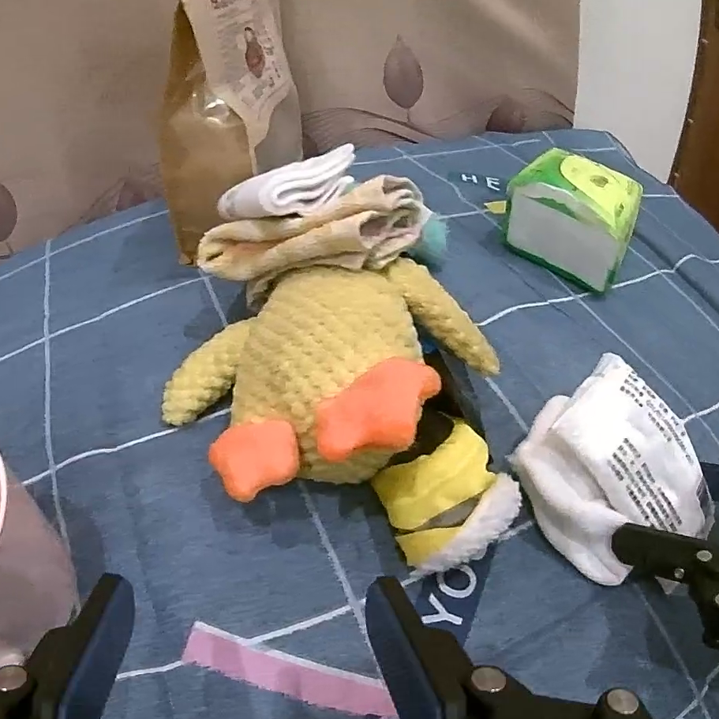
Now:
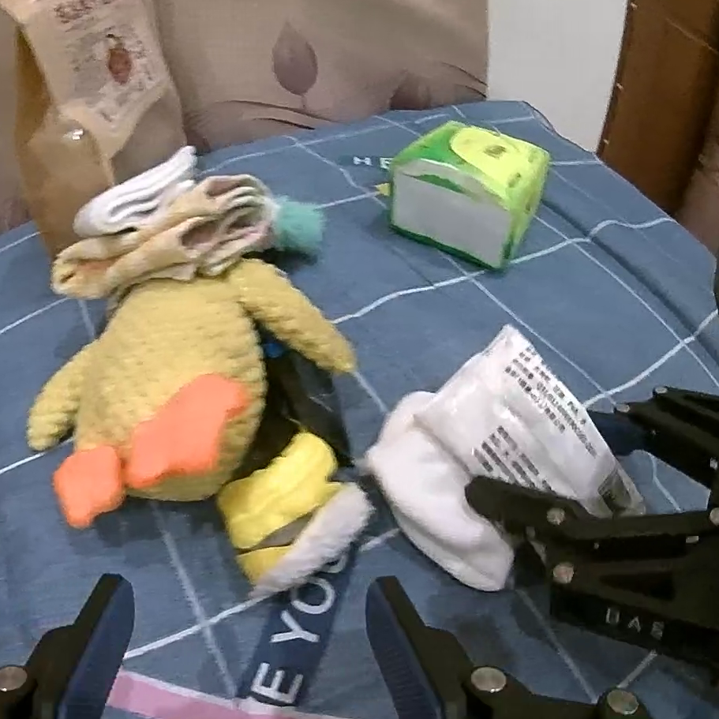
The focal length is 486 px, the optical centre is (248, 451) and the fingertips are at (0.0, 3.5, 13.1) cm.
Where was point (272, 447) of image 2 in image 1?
[431, 436]
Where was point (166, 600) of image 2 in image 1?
[316, 580]
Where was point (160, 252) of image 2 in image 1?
[338, 239]
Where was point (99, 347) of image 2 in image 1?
[258, 325]
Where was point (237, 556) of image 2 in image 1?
[398, 537]
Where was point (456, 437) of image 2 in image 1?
[589, 443]
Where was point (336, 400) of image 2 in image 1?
[477, 399]
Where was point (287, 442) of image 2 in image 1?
[448, 431]
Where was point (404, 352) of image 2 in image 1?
[527, 362]
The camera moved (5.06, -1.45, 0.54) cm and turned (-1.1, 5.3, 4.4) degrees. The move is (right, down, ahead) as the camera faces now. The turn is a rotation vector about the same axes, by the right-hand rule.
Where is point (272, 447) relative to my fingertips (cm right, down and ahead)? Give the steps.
Match in image 1: (431, 436)
Lens distortion: too large to triangulate
Depth by eye ≈ 20.0 cm
Right of the camera = (x − centre x) × depth ÷ focal length = (272 − 248) × 20.0 ÷ 486 = 1.0 cm
Down from the camera = (y − centre y) × depth ÷ focal length = (447 − 451) × 20.0 ÷ 486 = -0.2 cm
Offset = (right, down, depth) − fingertips = (1.0, -0.2, 20.0) − (0.0, 3.5, 13.1) = (1.0, -3.7, 6.9) cm
Between the fingers? no
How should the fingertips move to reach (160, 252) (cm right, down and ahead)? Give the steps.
Match in image 1: (338, 239)
Lens distortion: too large to triangulate
Depth by eye ≈ 19.2 cm
Right of the camera ≈ -3.7 cm
Down from the camera ≈ -8.4 cm
Offset = (right, down, depth) − fingertips = (-3.7, -8.4, 19.2) − (0.0, 3.5, 13.1) = (-3.7, -11.9, 6.1) cm
Between the fingers? no
